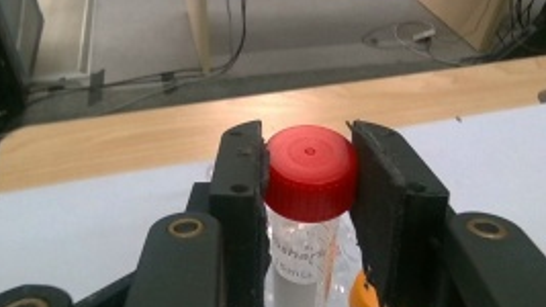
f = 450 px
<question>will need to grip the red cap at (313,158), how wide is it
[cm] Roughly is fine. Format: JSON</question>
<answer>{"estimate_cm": 2}</answer>
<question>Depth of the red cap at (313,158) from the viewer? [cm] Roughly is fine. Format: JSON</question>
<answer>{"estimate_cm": 10}</answer>
